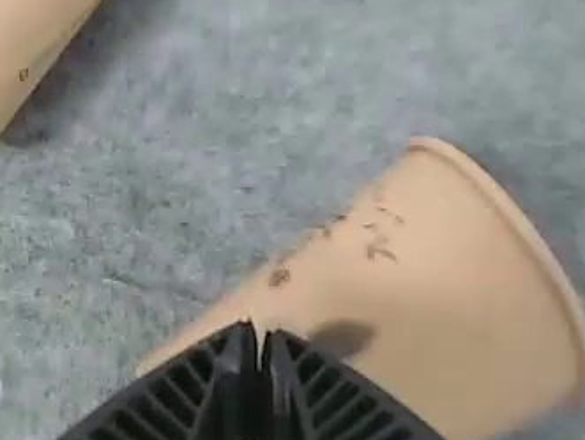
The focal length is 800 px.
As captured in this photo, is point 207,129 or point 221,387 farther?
point 207,129

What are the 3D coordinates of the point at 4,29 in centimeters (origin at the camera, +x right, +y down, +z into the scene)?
(-7.2, -4.8, 20.1)

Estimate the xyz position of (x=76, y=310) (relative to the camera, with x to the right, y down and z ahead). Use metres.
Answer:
(-0.061, 0.025, 0.227)

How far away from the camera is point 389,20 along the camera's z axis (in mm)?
264

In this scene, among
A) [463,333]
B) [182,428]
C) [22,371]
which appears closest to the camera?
[182,428]

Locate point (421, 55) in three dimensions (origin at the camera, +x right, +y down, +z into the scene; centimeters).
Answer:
(4.2, -5.4, 26.2)

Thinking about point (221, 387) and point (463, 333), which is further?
point (463, 333)

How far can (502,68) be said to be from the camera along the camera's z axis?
0.869 ft

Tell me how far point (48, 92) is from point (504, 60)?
0.147m

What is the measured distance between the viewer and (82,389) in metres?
0.221

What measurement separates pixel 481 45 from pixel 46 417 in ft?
0.581

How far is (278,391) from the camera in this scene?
11.5cm

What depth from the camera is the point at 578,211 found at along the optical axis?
0.254 m

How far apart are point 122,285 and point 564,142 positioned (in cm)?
14.7

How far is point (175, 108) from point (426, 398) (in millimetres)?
128

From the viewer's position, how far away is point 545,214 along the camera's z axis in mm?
254

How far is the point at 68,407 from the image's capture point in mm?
220

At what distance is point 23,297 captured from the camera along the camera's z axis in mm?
226

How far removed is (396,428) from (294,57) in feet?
0.575

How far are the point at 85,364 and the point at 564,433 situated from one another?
136mm

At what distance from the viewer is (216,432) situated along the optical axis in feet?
0.378

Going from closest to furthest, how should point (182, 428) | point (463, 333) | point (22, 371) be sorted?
point (182, 428)
point (463, 333)
point (22, 371)

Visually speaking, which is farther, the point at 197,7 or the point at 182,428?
the point at 197,7
